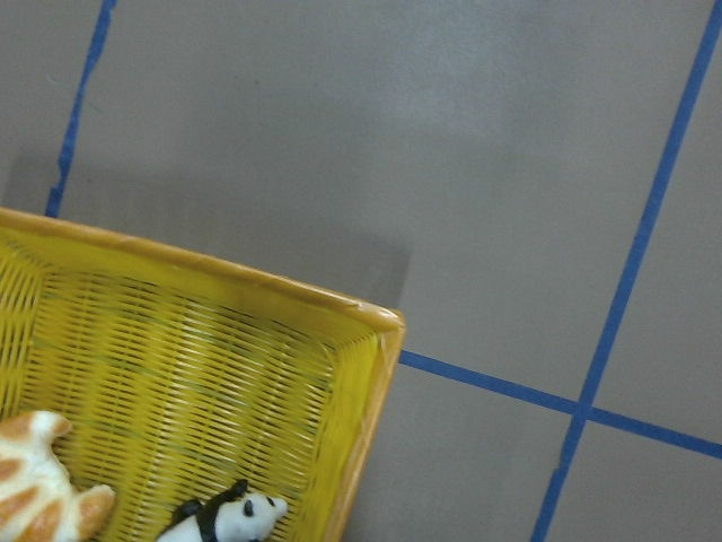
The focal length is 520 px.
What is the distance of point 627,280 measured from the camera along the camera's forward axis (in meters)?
0.36

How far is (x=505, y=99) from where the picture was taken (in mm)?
356

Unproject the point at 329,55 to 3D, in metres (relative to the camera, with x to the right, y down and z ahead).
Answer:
(-0.022, -0.147, 0.359)

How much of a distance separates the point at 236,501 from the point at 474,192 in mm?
256

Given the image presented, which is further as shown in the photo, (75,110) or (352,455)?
(75,110)

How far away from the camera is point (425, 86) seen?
1.172 ft

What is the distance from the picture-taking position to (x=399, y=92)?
358 millimetres

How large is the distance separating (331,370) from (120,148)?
0.21 m

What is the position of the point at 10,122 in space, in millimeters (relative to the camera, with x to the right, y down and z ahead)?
(-250, -104, 369)

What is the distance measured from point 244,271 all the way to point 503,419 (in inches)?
8.21

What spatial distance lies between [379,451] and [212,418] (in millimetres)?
119

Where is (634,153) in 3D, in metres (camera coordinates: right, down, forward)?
(0.185, -0.079, 0.354)

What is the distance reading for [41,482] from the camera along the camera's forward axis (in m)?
0.34

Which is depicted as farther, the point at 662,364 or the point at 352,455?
the point at 662,364

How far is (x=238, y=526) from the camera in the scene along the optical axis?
316 millimetres

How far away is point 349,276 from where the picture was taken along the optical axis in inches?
14.39

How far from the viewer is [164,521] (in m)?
0.37

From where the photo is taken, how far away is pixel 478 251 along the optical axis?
362 mm

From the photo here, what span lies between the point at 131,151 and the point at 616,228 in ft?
1.12

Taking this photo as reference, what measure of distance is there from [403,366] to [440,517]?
112 millimetres

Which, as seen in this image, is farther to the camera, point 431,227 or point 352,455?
point 431,227
